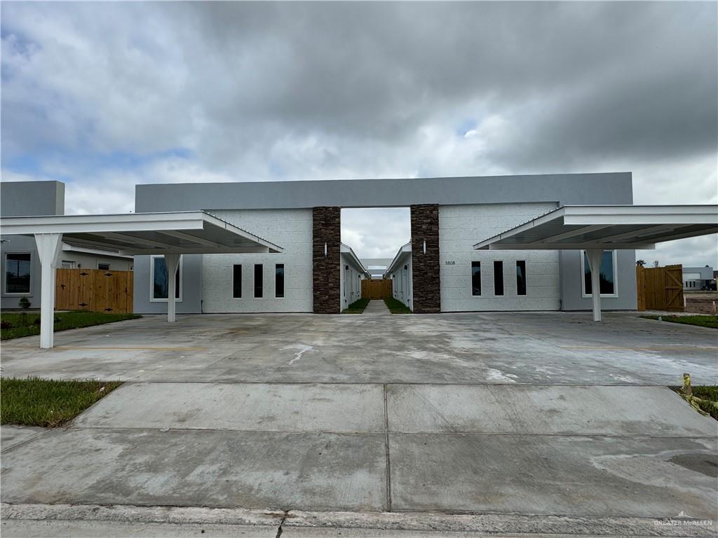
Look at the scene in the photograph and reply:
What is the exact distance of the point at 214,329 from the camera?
13.1 m

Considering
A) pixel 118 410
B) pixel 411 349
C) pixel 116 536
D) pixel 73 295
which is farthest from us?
pixel 73 295

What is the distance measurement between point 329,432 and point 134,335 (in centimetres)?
974

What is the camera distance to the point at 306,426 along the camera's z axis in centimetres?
463

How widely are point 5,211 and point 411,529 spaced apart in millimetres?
28599

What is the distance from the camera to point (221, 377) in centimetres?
633

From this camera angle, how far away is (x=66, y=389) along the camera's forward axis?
575 centimetres

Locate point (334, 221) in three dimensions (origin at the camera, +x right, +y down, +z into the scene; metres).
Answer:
(-1.26, -2.51, 19.92)

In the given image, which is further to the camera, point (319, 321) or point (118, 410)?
point (319, 321)

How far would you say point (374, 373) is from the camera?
6.60 m

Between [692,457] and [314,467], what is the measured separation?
3902 mm

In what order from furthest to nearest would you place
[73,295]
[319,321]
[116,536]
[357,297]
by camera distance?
[357,297], [73,295], [319,321], [116,536]

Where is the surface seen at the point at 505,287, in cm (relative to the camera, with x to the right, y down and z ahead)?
(752, 96, 1962)

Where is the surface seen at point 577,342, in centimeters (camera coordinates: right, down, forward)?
(553, 187, 966)

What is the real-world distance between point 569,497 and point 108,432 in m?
4.97

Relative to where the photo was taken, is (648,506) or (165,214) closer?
(648,506)

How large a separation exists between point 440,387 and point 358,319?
37.0ft

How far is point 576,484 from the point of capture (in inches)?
135

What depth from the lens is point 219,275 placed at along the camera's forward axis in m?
20.5

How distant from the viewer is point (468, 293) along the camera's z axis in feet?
64.4

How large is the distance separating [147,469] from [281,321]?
40.0 feet

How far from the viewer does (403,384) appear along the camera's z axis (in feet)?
19.4

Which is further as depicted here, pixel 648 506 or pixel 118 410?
pixel 118 410
